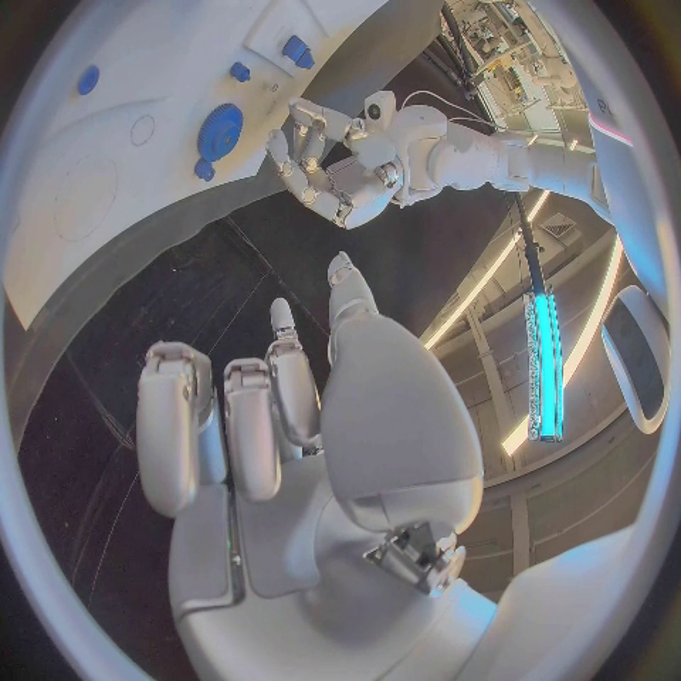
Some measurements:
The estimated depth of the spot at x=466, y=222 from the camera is 106.2 centimetres.
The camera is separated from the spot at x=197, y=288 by 62.1 centimetres.
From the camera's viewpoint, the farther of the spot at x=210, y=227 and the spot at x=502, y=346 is the spot at x=502, y=346.
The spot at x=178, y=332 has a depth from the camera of 59.0 centimetres.
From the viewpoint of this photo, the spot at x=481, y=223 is 108.1 centimetres away.
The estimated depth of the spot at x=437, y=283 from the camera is 124.1 centimetres.
